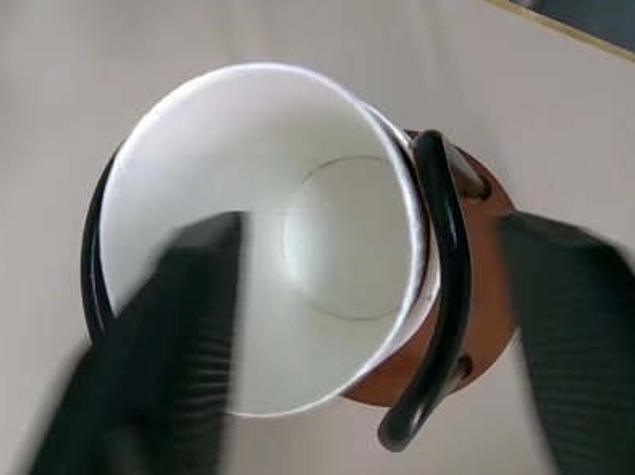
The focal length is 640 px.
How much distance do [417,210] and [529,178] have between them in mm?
117

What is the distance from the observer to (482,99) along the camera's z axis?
241 mm

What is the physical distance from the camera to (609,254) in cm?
8.0

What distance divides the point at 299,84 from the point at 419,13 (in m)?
0.12

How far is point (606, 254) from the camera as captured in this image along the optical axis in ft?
0.26

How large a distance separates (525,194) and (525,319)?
0.14m

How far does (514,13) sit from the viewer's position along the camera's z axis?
0.24 meters

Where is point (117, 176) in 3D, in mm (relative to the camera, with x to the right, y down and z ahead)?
(-46, -14, 144)

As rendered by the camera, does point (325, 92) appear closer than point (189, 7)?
Yes

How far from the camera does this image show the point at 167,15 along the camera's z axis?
28.4 centimetres

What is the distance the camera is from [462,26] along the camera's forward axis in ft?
0.80

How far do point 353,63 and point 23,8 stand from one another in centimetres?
17.7

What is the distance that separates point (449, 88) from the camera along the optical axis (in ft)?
0.80

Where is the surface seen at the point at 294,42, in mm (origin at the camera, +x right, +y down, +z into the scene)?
(-10, -83, 265)

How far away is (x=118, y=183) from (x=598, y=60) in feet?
0.58

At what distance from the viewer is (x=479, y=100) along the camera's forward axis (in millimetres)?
241

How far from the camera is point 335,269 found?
8.78 inches

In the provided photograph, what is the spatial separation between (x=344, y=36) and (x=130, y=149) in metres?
0.14

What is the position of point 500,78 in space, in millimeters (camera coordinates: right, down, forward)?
(69, -61, 239)
